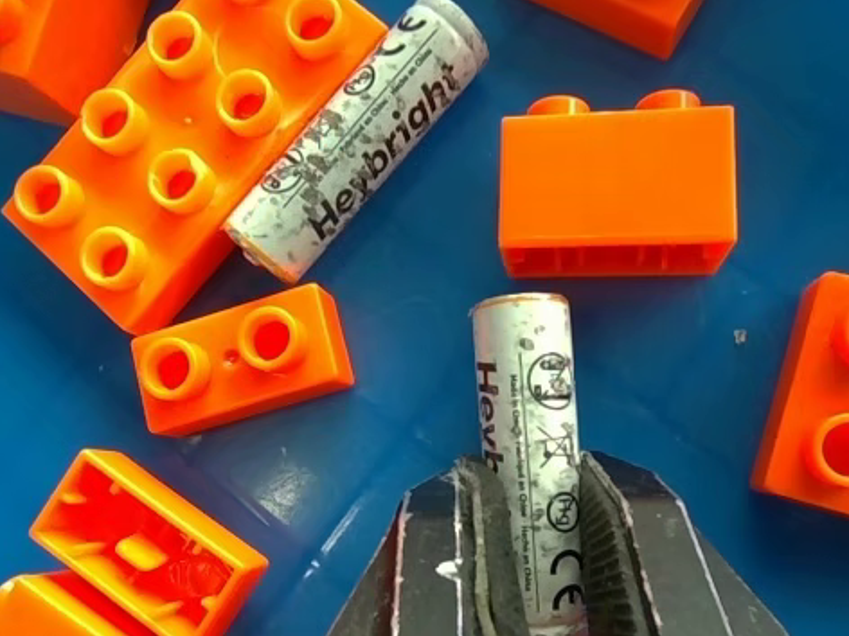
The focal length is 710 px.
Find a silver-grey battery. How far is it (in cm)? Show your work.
Location: (522, 333)
Edges: (497, 474), (576, 468)
Size in pixels = √((576 - 497)² + (474 - 468)²) = 79 px
Actual size ≈ 1.0 cm
Distance = focal length · actual size / size in pixels = 710 · 1.0 / 79 = 9.0 cm
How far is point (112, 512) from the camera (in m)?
0.106
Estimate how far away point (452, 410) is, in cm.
11.0
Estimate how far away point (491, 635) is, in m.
0.065
